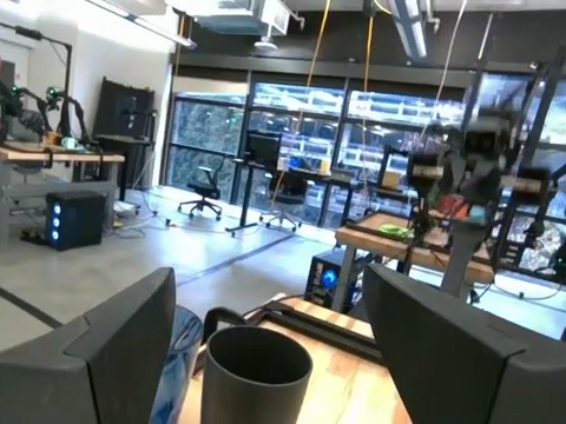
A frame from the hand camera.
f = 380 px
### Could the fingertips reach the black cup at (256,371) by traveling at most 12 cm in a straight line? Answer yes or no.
no

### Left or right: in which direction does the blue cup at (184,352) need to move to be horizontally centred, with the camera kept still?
right

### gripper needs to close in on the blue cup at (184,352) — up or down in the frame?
down

